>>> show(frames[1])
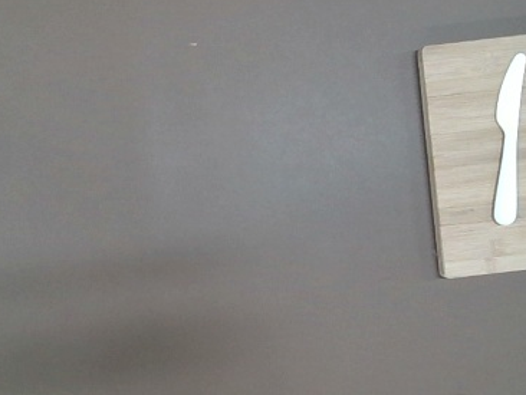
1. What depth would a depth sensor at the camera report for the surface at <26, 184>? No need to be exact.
57 centimetres
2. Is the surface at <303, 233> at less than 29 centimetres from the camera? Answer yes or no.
no
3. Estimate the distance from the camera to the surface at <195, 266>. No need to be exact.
58 centimetres
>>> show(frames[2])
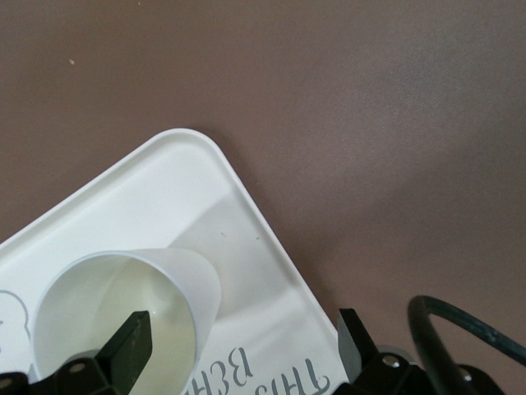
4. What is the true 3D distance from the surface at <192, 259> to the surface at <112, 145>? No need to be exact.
10 centimetres
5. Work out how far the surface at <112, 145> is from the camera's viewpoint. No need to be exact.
23 centimetres
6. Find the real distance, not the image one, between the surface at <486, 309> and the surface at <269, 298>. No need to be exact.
14 centimetres
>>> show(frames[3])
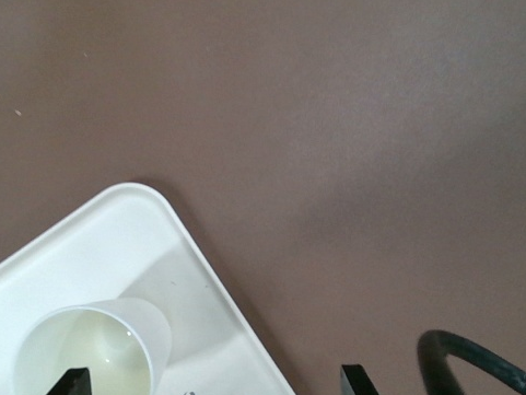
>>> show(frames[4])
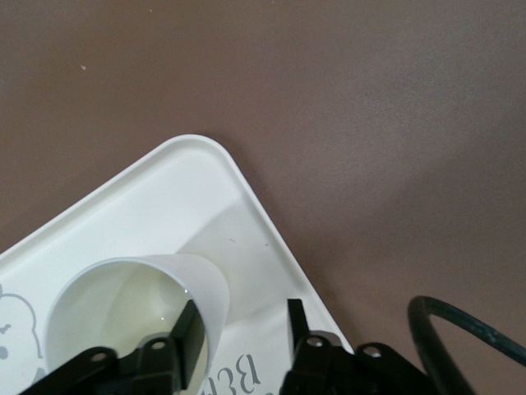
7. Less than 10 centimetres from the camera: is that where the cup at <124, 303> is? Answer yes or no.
no
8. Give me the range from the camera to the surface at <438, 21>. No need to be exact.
21 centimetres
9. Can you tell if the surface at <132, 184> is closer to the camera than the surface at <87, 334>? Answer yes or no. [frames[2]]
no
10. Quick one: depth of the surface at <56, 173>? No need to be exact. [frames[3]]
30 centimetres
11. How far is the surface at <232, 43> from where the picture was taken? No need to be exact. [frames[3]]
30 centimetres
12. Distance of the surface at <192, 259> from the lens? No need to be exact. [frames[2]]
19 centimetres
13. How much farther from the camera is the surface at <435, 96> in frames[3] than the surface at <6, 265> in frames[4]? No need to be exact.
6 centimetres
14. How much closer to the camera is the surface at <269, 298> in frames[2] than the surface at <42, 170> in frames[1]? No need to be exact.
36 centimetres
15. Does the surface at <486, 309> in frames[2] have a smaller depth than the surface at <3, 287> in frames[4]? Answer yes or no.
yes
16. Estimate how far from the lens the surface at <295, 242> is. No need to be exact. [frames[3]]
29 centimetres
